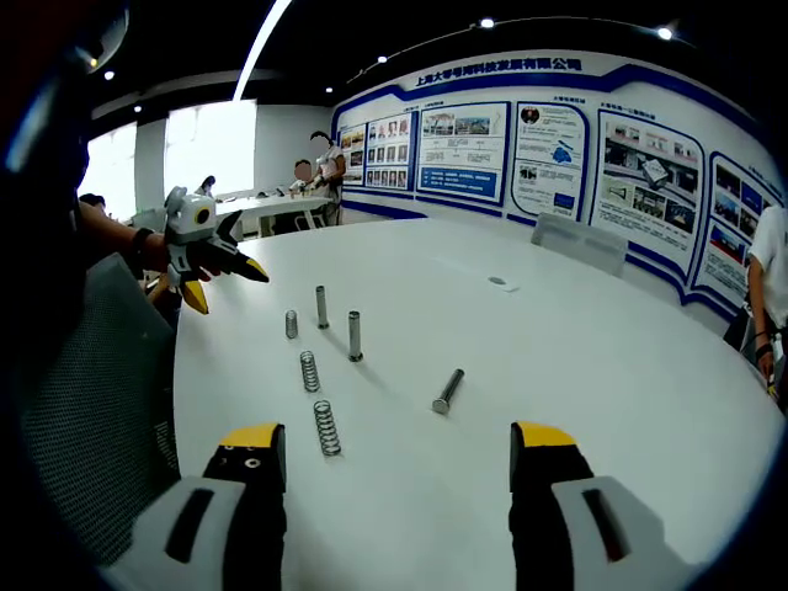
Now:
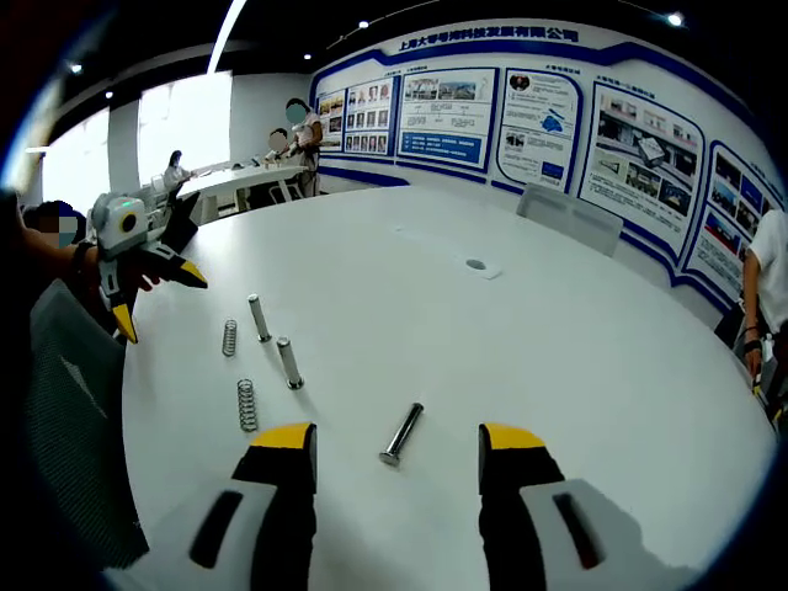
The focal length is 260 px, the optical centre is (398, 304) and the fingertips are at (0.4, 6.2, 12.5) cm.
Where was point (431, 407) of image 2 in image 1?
[469, 376]
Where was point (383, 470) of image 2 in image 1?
[433, 418]
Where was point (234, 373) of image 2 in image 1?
[296, 350]
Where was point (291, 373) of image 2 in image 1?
[354, 347]
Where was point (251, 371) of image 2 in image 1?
[312, 348]
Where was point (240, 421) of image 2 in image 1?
[304, 384]
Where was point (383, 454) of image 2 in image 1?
[437, 401]
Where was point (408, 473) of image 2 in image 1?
[455, 420]
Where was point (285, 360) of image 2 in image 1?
[353, 332]
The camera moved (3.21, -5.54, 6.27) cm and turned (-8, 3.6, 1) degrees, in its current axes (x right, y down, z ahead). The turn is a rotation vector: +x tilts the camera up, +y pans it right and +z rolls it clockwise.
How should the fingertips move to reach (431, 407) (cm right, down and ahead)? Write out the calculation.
In image 1: (469, 376)
Lens distortion: small
Without the rotation = (469, 376) rotated by (8, -3.6, -1) degrees = (451, 336)
Shift in y = 336 - 407 = -71 px
Pixels from centre = 336 - 304 = 32 px
Depth = (focal length * move down - pixels from centre * move ahead) / shift = (260 * (-5.54) - 32 * 6.27) / (-71) = (-1440.4 - 200.64) / (-71) = -1641.04 / (-71) = 23.1 cm
Right of the camera: about 3.1 cm
Down from the camera: about 9.8 cm
From the fingertips = (right, down, depth) - fingertips = (3.1, 9.8, 23.1) - (0.4, 6.2, 12.5) = (2.7, 3.6, 10.6) cm
Between the fingers? no
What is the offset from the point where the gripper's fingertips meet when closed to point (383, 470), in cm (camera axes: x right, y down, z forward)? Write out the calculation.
In image 1: (433, 418)
Lens distortion: too large to triangulate
Estimated depth: about 17.0 cm
Right of the camera: about -1.2 cm
Down from the camera: about 12.8 cm
From the fingertips = (right, down, depth) - fingertips = (-1.2, 12.8, 17.0) - (0.4, 6.2, 12.5) = (-1.6, 6.6, 4.5) cm
Between the fingers? no
